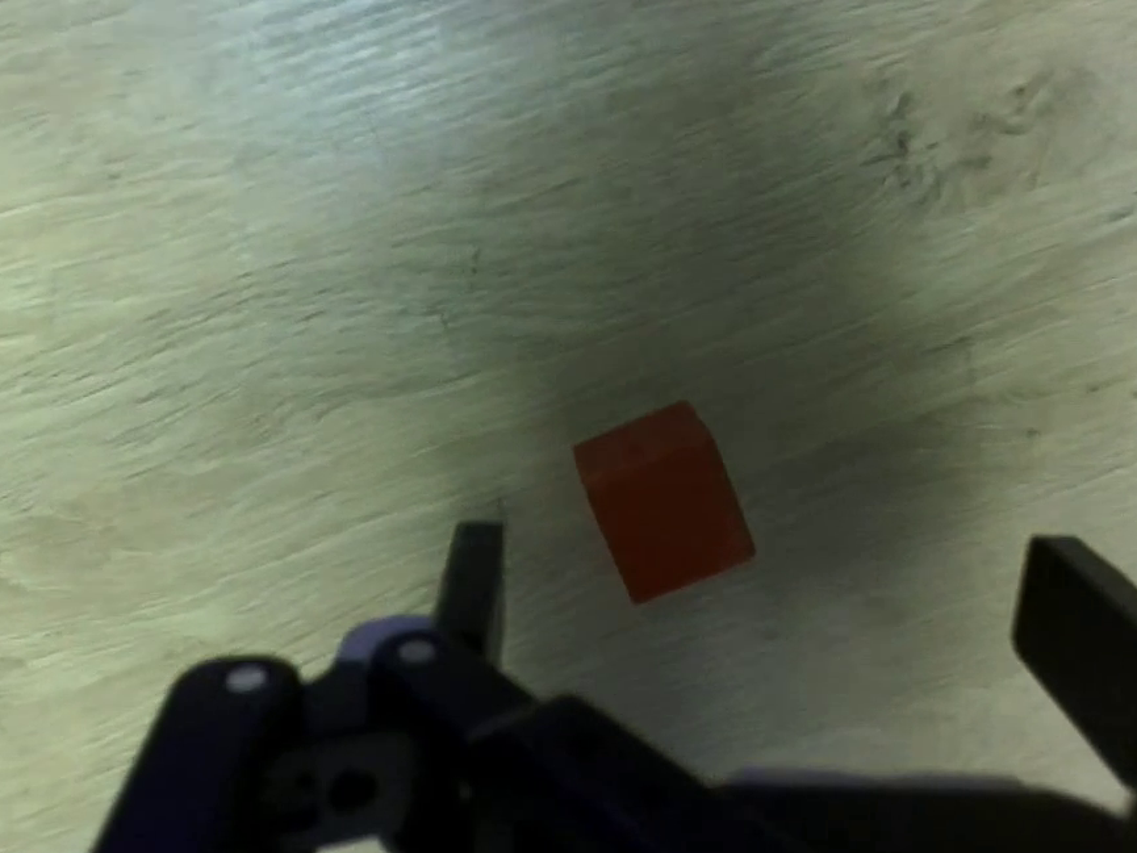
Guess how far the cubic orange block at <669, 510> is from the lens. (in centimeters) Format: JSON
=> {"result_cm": 27.3}
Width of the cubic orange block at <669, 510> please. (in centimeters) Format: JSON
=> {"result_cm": 3.9}
